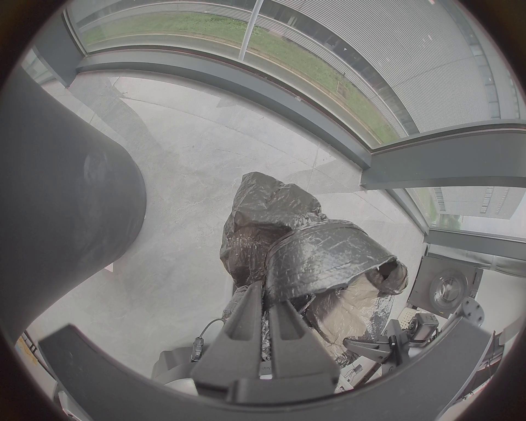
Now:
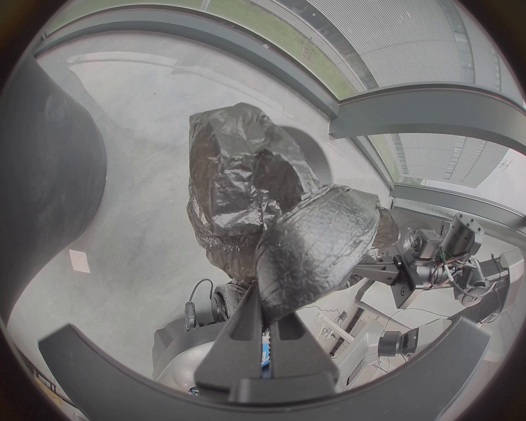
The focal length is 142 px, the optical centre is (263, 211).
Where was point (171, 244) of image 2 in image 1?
[193, 284]
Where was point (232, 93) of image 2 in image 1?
[264, 149]
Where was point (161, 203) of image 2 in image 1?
[190, 247]
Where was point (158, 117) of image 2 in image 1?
[195, 170]
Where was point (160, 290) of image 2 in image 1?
[176, 319]
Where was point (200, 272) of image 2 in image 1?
[215, 312]
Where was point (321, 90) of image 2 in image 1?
[353, 140]
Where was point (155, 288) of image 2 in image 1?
[172, 316]
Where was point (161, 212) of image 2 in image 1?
[190, 255]
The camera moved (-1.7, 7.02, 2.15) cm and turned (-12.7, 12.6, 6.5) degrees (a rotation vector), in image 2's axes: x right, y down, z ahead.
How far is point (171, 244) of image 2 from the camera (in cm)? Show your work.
Same point in image 1: (193, 284)
Lens distortion: too large to triangulate
Depth ≈ 33.1 cm
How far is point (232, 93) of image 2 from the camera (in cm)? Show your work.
Same point in image 1: (264, 149)
Lens distortion: too large to triangulate
Depth ≈ 32.9 cm
